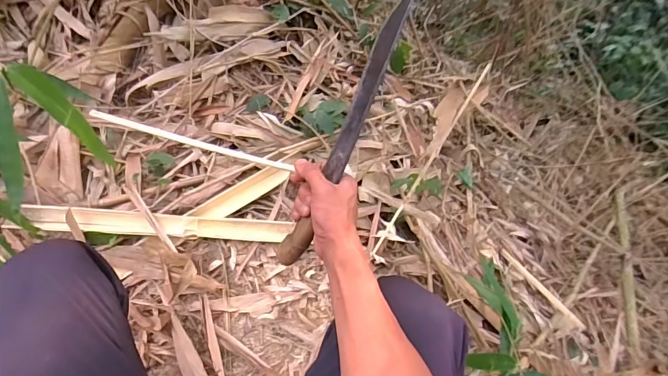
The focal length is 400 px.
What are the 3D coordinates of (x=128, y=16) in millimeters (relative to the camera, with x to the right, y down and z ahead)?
(-564, -468, 1056)

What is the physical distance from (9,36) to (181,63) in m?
0.53

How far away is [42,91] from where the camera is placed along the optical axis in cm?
62.0

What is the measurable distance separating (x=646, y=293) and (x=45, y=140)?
266.1 centimetres

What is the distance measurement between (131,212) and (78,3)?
70.5 centimetres

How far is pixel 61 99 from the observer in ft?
2.12

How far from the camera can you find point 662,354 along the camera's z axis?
1.83 meters

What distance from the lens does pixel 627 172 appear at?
7.632ft

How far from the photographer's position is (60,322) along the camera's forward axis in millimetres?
412

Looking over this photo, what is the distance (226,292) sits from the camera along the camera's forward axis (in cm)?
78.1

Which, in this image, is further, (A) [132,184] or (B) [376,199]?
(B) [376,199]

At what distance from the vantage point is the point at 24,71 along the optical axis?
600mm

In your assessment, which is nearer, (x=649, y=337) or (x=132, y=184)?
(x=132, y=184)

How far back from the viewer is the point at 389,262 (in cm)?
89.0

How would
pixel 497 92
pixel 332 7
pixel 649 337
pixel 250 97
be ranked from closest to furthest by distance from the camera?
pixel 250 97
pixel 332 7
pixel 649 337
pixel 497 92

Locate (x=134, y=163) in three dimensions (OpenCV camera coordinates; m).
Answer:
(-0.459, -0.056, 0.875)

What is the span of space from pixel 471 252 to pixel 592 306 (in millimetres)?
801

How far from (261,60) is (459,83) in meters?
0.62

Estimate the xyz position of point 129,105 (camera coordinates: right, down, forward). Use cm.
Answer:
(-50.3, -20.2, 94.1)

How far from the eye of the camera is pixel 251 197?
90.2cm

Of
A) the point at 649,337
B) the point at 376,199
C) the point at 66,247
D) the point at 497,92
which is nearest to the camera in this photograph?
the point at 66,247

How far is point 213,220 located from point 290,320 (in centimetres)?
26.3

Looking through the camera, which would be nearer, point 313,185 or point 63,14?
point 313,185
